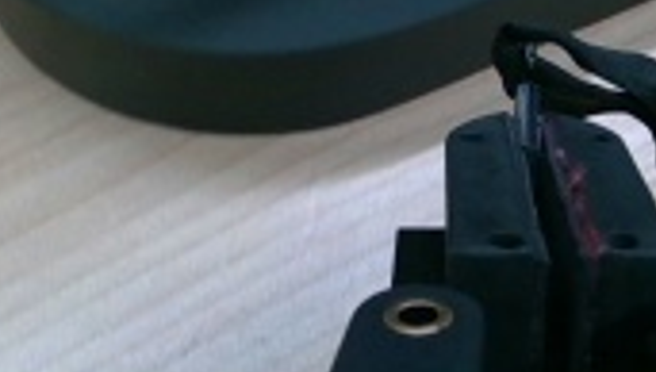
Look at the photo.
Looking through the camera, the point at (573, 193) is about 8.5cm away.
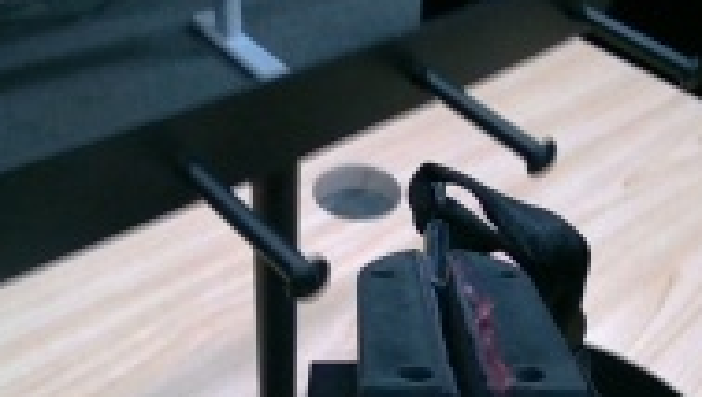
Looking through the camera, the point at (547, 38) is about 23.2cm away.
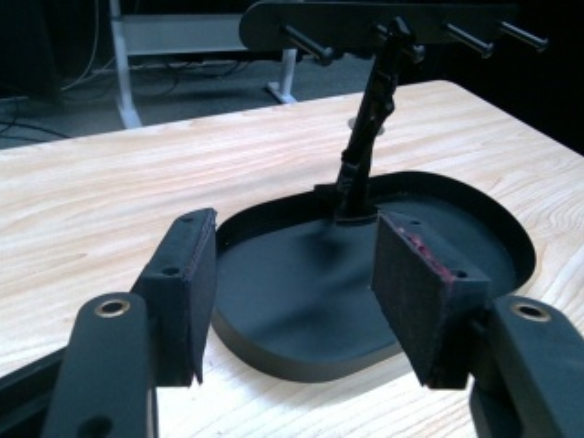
Looking through the camera, the point at (345, 75) is about 222.0cm away.
